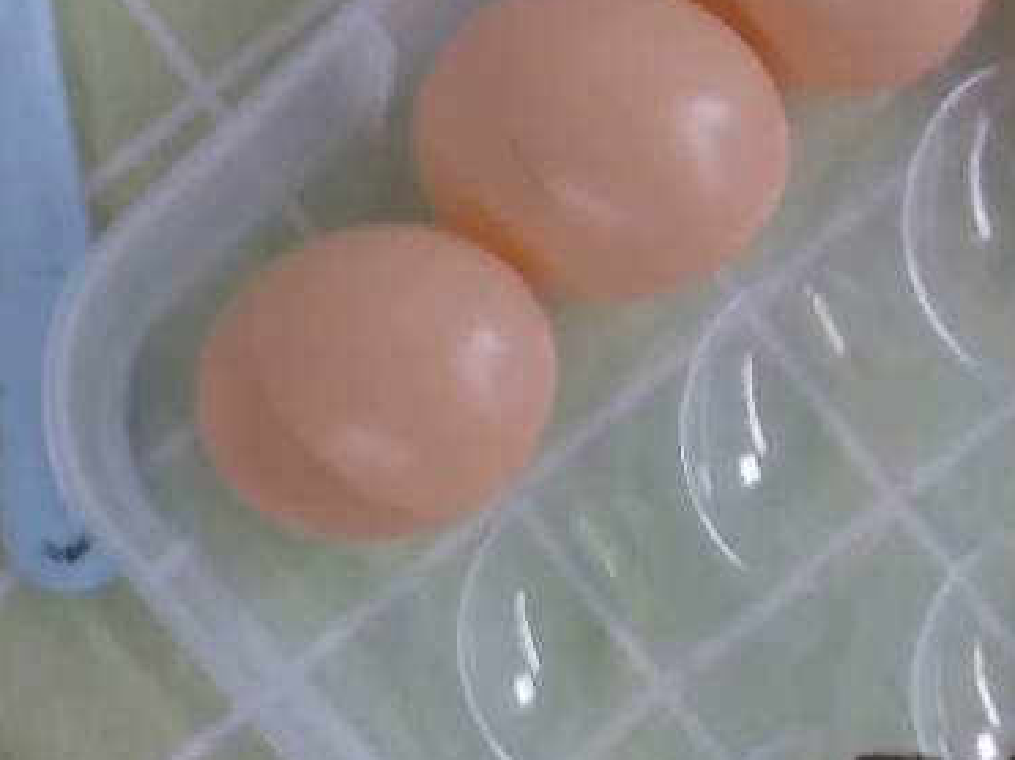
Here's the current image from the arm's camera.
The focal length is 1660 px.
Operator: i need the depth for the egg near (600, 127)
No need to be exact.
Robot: about 9 inches
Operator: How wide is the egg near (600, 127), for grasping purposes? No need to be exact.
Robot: about 2 inches
